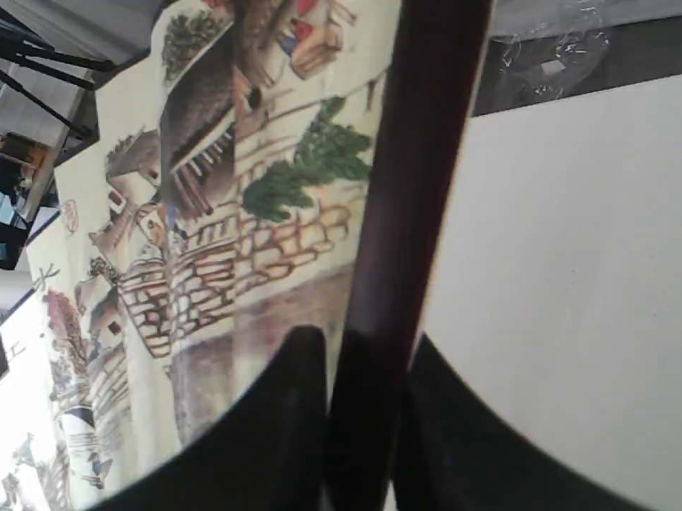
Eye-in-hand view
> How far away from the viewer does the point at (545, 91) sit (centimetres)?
137.9 centimetres
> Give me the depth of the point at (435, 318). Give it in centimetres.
37.5 centimetres
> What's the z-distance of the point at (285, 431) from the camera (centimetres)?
8.1 centimetres
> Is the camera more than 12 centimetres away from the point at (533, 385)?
yes
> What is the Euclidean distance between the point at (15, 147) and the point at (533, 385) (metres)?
3.199 metres
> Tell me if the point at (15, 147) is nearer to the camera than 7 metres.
yes
